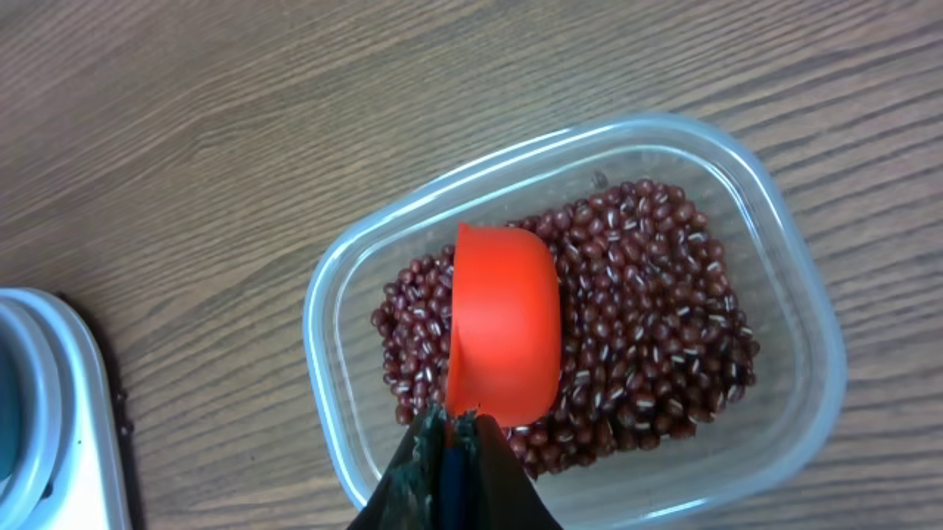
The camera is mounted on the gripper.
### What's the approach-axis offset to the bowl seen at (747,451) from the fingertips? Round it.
3 centimetres

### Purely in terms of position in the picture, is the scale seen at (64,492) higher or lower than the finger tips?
lower

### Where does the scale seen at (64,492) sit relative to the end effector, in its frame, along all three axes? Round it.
22 centimetres left, 15 centimetres down, 11 centimetres forward

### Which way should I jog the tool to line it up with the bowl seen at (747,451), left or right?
right

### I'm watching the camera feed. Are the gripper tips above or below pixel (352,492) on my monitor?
above

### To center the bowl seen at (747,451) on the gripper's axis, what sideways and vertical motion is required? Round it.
8 centimetres right, 3 centimetres down

